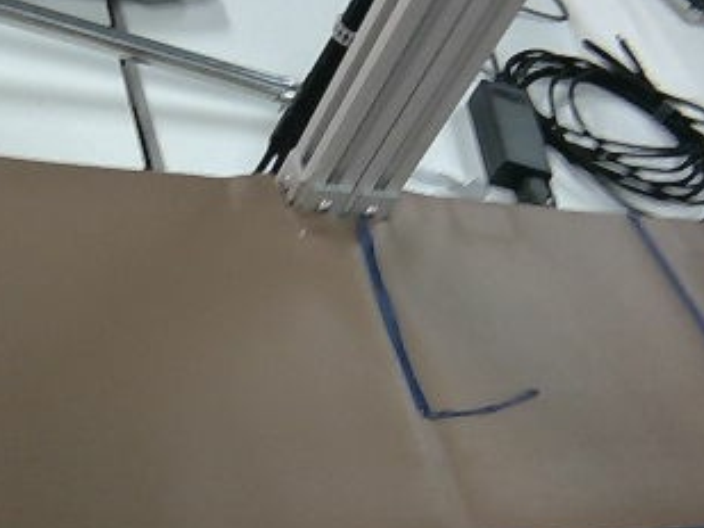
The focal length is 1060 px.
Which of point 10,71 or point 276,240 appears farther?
point 10,71

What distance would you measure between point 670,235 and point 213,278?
369 mm

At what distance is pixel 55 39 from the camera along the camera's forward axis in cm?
73.0

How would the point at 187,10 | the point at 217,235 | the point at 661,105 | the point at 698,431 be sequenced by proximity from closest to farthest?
the point at 217,235 < the point at 698,431 < the point at 187,10 < the point at 661,105

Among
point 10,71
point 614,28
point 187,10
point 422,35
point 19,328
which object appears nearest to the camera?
point 19,328

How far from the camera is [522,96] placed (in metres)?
0.909

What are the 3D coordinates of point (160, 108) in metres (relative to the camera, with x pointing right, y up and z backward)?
(-0.135, 0.110, -0.736)

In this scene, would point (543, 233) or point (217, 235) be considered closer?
point (217, 235)

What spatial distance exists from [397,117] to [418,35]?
0.055 metres

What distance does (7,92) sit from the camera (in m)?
0.675

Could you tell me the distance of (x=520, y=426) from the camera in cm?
57.5

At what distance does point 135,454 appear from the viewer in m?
0.458

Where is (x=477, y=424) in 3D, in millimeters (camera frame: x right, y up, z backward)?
(65, -84, -562)

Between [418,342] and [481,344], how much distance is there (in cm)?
4.3

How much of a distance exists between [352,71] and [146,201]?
0.129 m

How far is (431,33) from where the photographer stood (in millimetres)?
520

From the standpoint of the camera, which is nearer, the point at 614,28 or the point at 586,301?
the point at 586,301

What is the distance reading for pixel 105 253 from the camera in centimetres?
52.4

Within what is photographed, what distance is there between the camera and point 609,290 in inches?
27.19

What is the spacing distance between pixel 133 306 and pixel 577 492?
0.816 feet

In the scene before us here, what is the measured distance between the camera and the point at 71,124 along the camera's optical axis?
680 millimetres

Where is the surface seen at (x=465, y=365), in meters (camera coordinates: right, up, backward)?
(0.062, -0.055, -0.588)

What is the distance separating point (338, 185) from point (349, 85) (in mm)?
63
